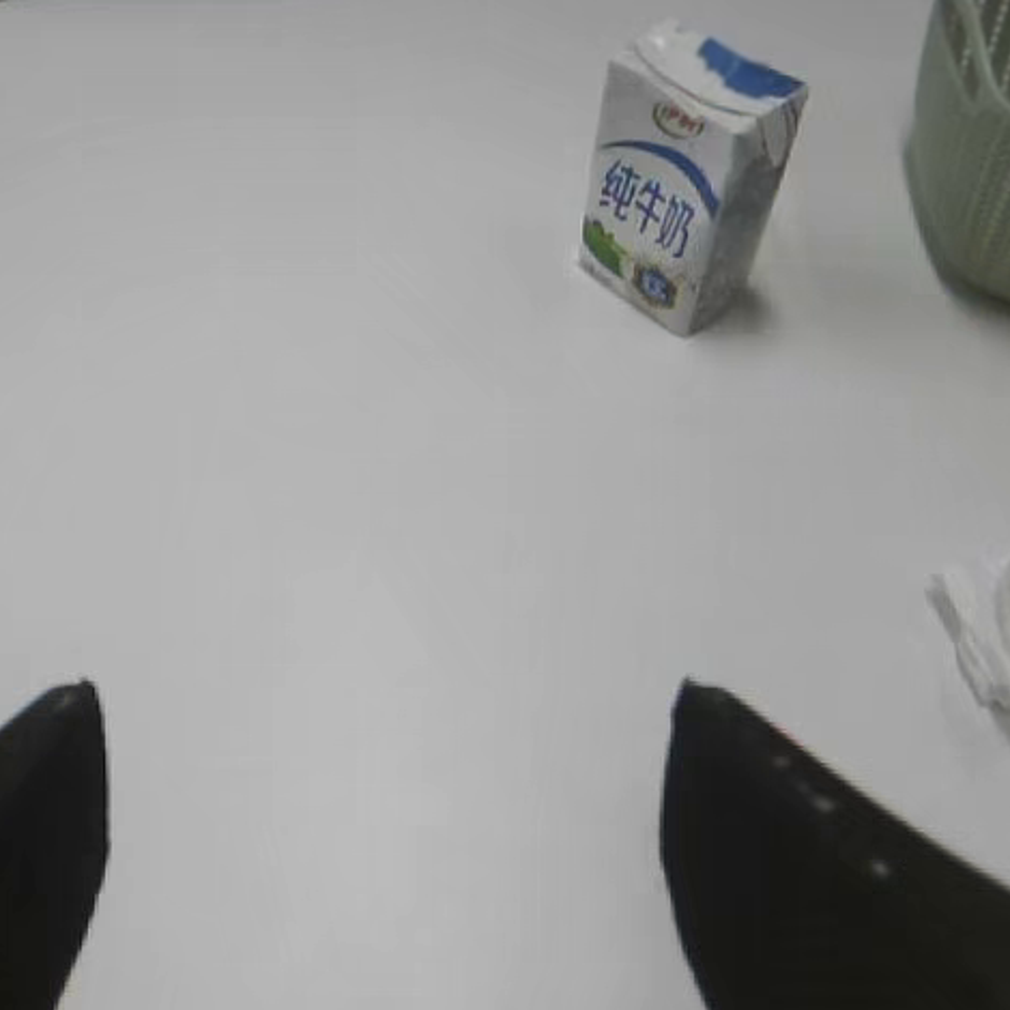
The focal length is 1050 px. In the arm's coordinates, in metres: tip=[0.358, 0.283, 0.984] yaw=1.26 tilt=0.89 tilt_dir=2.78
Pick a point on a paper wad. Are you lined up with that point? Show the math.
Paper wad: at (1002, 624)
Going straight down, the gripper lands at: (326, 986)
Gap right in the picture ≈ 0.231 m
Gap up in the picture ≈ 0.116 m
Picture right, in the arm's axes = (cos(yaw), sin(yaw)) = (cos(1.26), sin(1.26)) = (0.306, 0.952)
Picture up, in the arm's axes = (-sin(yaw), cos(yaw)) = (-0.952, 0.306)
Move = gap right * picture right + gap up * picture up = 0.231 * (0.306, 0.952) + 0.116 * (-0.952, 0.306) = (-0.040, 0.255) m
New position = tip + move = (0.358, 0.283) + (-0.040, 0.255) = (0.318, 0.538) m
Length of the move = sqrt((-0.040)^2 + 0.255^2) = 0.258 m
Lined up (within 0.02 m)? 0.258 >= 0.02, so no
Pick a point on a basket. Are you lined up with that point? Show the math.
Basket: at (985, 151)
Going straight down, the gripper lands at: (326, 986)
Gap right in the picture ≈ 0.242 m
Gap up in the picture ≈ 0.287 m
Picture right, in the arm's axes = (cos(yaw), sin(yaw)) = (cos(1.26), sin(1.26)) = (0.306, 0.952)
Picture up, in the arm's axes = (-sin(yaw), cos(yaw)) = (-0.952, 0.306)
Move = gap right * picture right + gap up * picture up = 0.242 * (0.306, 0.952) + 0.287 * (-0.952, 0.306) = (-0.199, 0.318) m
New position = tip + move = (0.358, 0.283) + (-0.199, 0.318) = (0.159, 0.601) m
Length of the move = sqrt((-0.199)^2 + 0.318^2) = 0.375 m
Lined up (within 0.02 m)? 0.375 >= 0.02, so no
